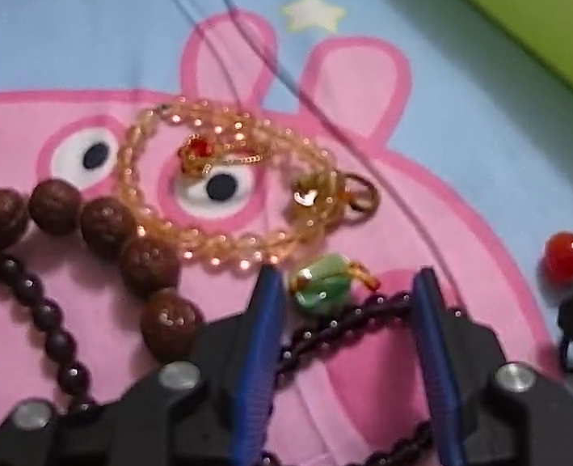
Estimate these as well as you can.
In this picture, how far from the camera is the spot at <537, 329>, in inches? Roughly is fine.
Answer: 5 inches.
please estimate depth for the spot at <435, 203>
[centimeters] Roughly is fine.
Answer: 15 centimeters.
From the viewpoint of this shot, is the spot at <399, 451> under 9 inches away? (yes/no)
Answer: Yes.
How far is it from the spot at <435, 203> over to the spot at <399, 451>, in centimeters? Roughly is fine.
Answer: 8 centimeters.
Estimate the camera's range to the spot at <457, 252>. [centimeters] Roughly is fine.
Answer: 14 centimeters.
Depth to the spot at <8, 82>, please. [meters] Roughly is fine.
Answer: 0.16 meters.
